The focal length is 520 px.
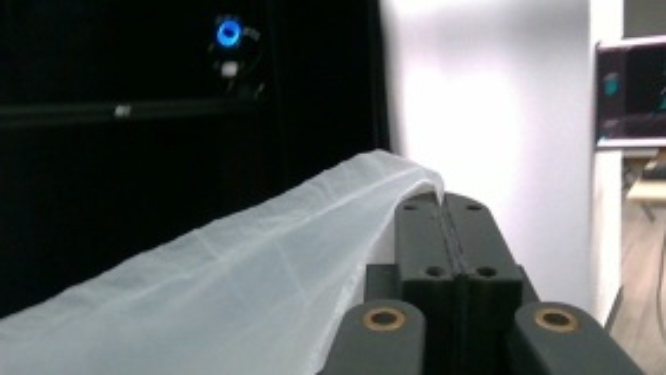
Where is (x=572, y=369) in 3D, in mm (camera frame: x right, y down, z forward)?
(29, 22, 58)

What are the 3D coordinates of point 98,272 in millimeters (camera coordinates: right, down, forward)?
(-528, 195, 1227)

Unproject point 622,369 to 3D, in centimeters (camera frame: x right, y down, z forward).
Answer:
(3.4, 2.2, 5.7)

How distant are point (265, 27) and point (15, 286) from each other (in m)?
0.916

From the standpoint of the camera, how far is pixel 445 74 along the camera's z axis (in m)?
1.789

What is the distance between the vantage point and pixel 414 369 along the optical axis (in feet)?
0.193

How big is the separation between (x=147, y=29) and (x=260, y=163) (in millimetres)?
464

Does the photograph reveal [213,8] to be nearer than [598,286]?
Yes

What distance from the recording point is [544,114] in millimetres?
1645

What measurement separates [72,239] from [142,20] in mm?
552

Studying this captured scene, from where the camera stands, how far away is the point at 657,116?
1516 mm

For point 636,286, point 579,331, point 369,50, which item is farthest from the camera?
point 636,286

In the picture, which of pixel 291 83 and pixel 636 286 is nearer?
pixel 291 83

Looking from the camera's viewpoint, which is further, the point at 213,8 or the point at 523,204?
the point at 523,204

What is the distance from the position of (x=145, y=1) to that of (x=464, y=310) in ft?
4.674

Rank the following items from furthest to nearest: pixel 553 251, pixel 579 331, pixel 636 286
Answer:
pixel 636 286
pixel 553 251
pixel 579 331

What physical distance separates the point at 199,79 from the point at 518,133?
40.38 inches

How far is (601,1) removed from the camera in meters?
1.616

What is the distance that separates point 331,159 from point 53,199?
0.731 metres

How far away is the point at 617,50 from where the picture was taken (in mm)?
1537

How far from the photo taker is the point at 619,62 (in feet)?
5.054

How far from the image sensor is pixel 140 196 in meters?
1.298

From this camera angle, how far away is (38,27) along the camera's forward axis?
1.161 meters
